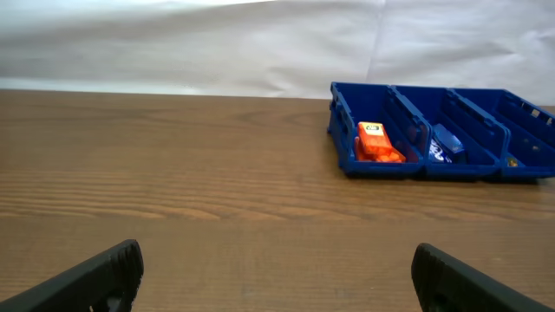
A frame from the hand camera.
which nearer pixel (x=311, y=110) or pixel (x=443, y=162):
Pixel (x=443, y=162).
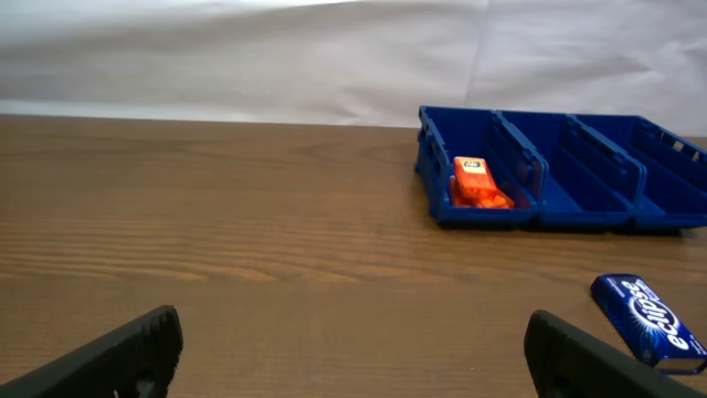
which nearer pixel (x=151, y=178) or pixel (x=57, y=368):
Pixel (x=57, y=368).
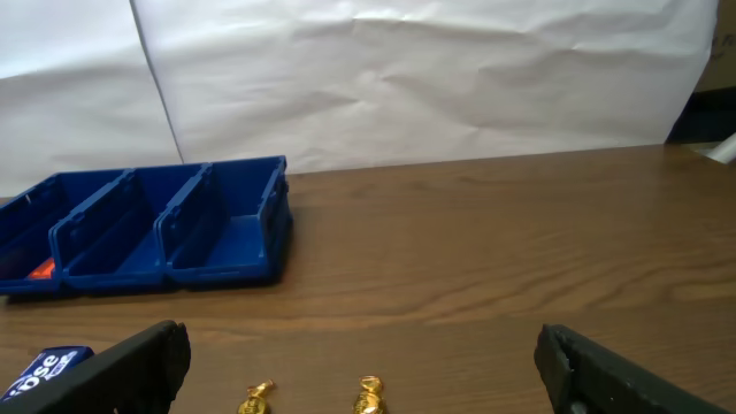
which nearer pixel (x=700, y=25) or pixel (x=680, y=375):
Pixel (x=680, y=375).
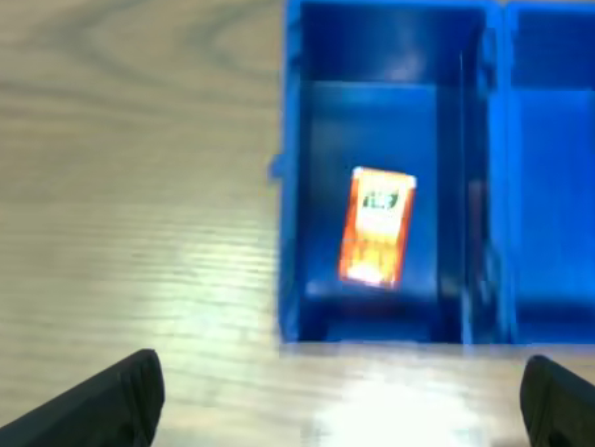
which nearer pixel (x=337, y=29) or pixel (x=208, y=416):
Pixel (x=337, y=29).
